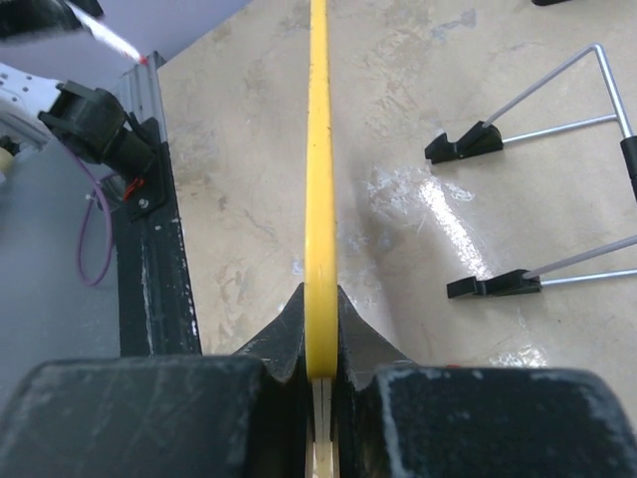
> Depth reading at pixel (350, 299)? In centimeters, please. Number only.
39.2
> I want to know how far pixel (551, 414) is from pixel (26, 199). In centimeters, please. Number only.
92.4
> What's the 3D distance pixel (575, 232) to pixel (137, 80)? In centimeters, please. Number only.
78.5
> What's the range from the camera to pixel (575, 232)? In centimeters, please. Number only.
33.2
> How far does pixel (153, 129) sit from pixel (350, 299)? In centimeters, please. Number only.
47.8
> Let me know the depth of pixel (551, 414). In centimeters, please. Number only.
3.2
> Work out how far pixel (26, 199) is from the camera's viewpoint. In centimeters, please. Number only.
73.6
